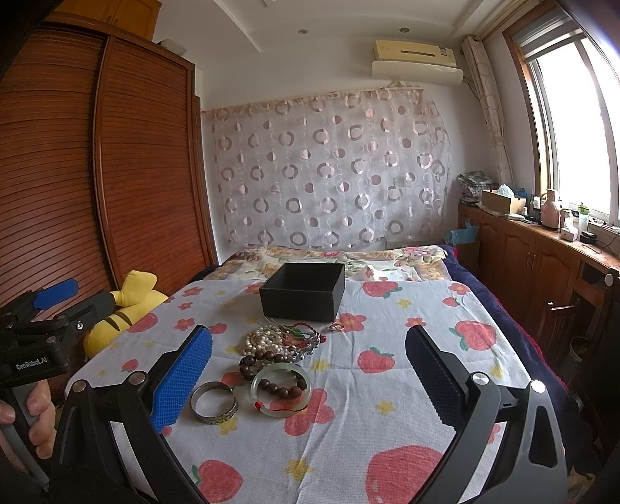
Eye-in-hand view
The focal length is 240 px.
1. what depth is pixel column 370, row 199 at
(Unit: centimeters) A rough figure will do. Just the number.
209
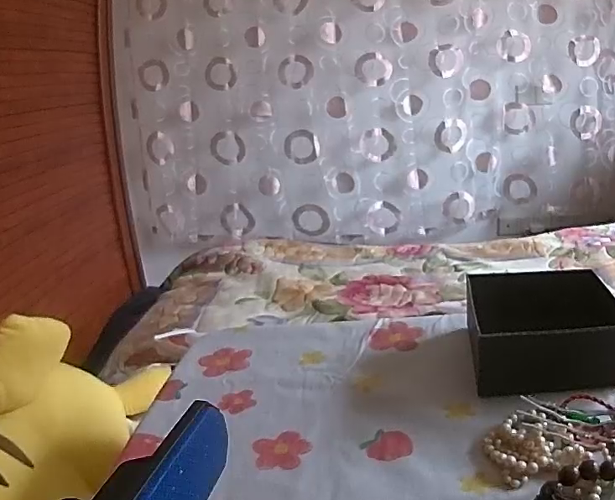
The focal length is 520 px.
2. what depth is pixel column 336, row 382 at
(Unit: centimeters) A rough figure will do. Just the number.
44
